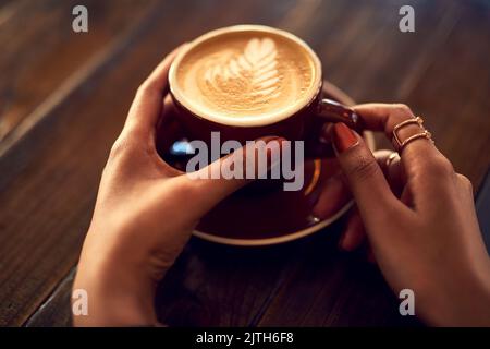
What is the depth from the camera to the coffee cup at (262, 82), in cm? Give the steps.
Edges: (180, 116), (353, 110)
Actual size parallel to the image plane ~ 10.3 cm
Apparent size = sqrt((353 - 180)**2 + (116 - 110)**2) = 173 px
Focal length ~ 970 px
Distance from the camera = focal length * actual size / apparent size = 970 * 10.3 / 173 = 57.8 cm
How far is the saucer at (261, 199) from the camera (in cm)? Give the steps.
Edges: (164, 103), (354, 103)
Actual size parallel to the image plane ~ 11.1 cm
Apparent size = 354 - 164 = 190 px
Distance from the camera = focal length * actual size / apparent size = 970 * 11.1 / 190 = 56.7 cm
